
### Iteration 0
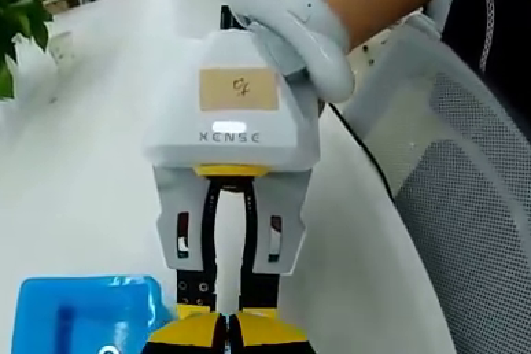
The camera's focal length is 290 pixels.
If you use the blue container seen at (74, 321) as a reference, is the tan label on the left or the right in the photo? Right
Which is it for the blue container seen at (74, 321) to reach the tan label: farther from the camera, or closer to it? Closer
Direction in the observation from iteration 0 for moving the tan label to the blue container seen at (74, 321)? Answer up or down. Down

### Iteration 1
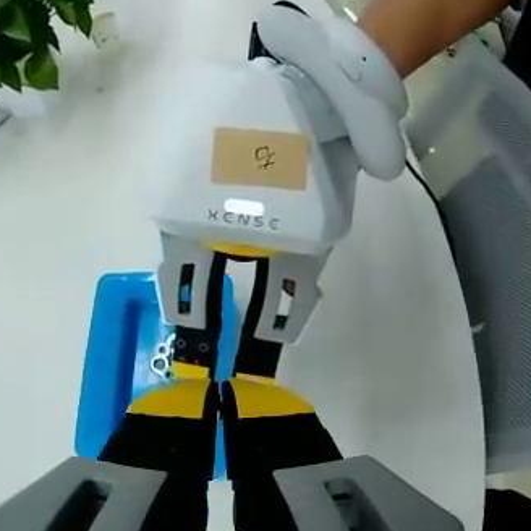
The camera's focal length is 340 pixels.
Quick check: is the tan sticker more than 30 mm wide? No
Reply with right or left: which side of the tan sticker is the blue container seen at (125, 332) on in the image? Left
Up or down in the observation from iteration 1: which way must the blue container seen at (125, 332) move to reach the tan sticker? Up
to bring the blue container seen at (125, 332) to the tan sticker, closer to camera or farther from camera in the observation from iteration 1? Closer
